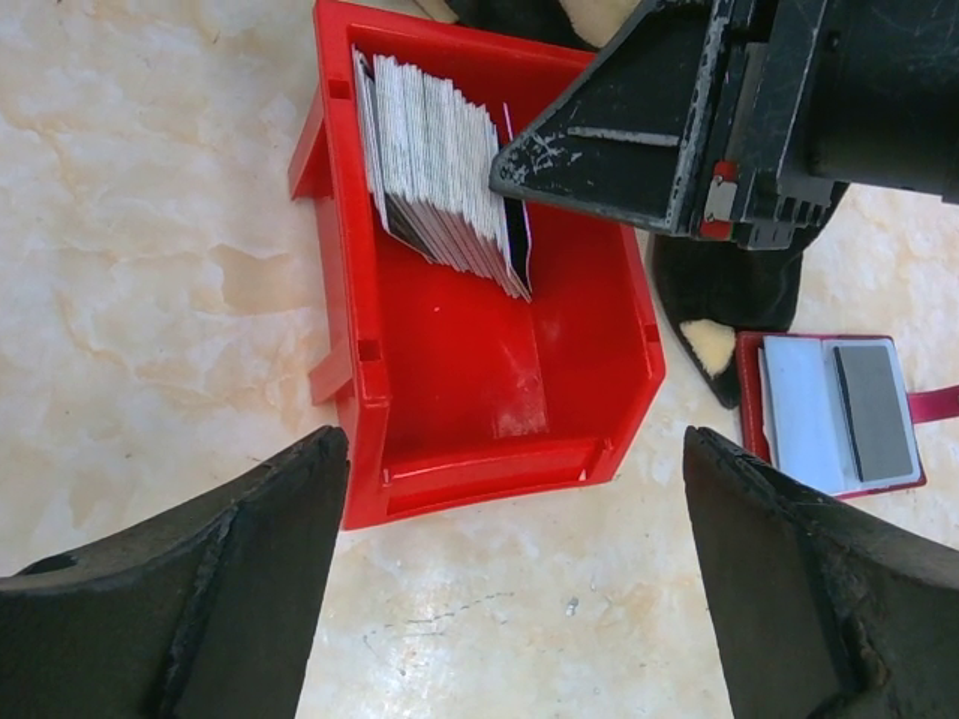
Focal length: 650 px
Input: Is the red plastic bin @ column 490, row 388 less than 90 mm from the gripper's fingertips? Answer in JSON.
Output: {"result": false}
